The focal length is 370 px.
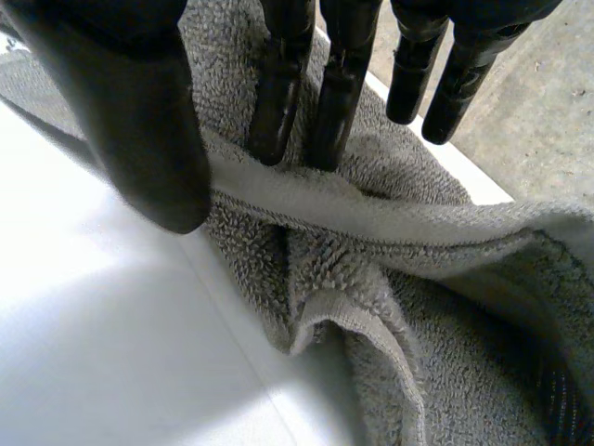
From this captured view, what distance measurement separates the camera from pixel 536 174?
0.515m

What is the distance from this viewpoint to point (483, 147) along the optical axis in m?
0.556

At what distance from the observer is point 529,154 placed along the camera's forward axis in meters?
0.518

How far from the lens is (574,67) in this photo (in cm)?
47.5

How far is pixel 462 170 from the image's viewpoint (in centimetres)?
47.6

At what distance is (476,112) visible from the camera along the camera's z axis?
556 mm

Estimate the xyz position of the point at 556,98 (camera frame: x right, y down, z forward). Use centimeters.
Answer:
(35.6, -16.5, 49.0)

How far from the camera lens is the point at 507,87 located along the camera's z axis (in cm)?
52.6

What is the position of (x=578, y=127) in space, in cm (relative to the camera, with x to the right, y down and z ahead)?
(37.6, -12.2, 47.8)

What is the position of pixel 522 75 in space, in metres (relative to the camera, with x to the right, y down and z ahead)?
(0.324, -0.204, 0.512)

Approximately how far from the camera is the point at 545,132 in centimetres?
50.3

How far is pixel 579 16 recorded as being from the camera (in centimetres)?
46.7
